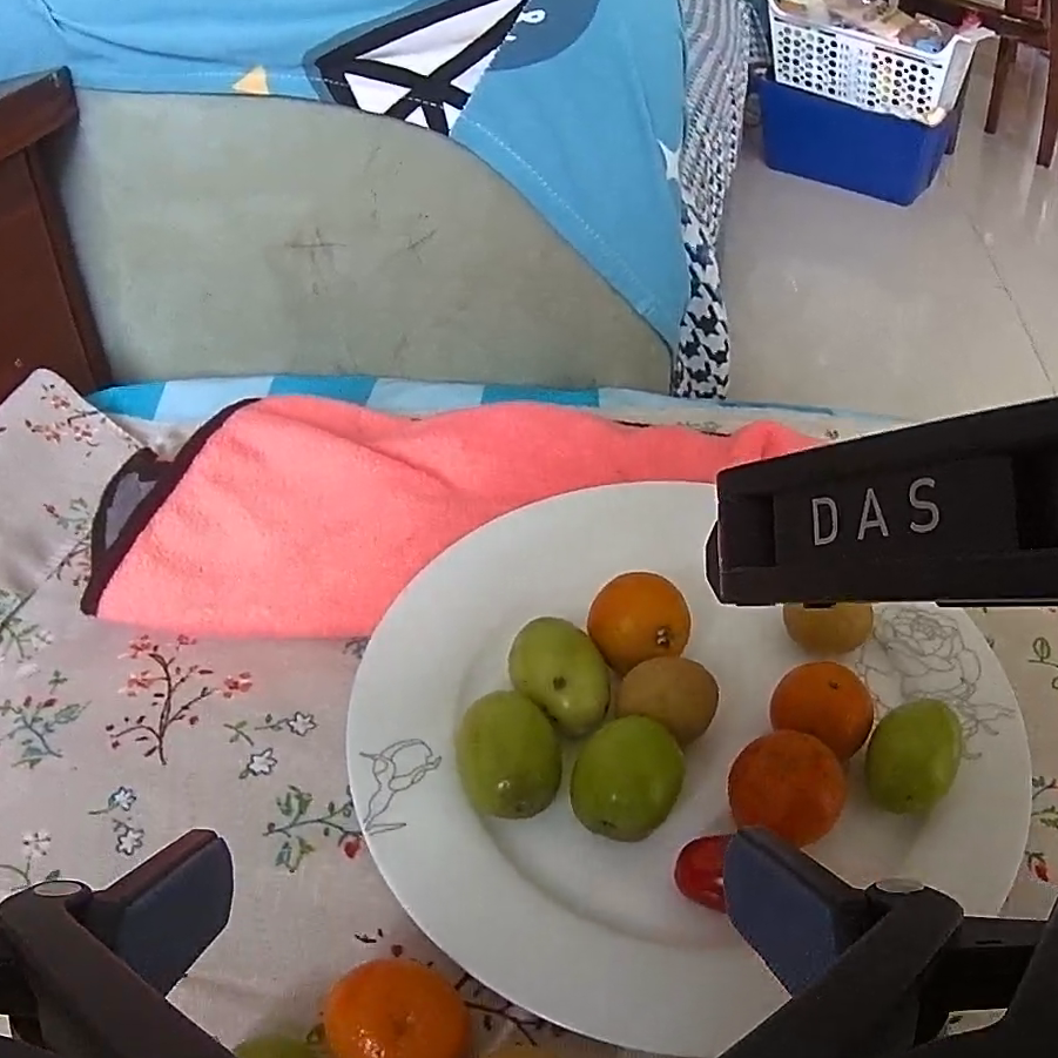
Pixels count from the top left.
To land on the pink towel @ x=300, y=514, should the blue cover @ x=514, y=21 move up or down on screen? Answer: Down.
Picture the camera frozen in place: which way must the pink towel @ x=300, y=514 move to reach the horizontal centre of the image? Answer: Right.
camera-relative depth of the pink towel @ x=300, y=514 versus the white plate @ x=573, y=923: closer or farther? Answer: Farther.
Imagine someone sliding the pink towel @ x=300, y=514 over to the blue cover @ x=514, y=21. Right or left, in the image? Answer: Right.
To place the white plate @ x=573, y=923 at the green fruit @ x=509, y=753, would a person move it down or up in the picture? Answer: Up.
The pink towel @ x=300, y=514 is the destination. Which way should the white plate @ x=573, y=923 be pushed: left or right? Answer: Left.
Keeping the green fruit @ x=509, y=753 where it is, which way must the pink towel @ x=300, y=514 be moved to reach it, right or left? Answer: Right.
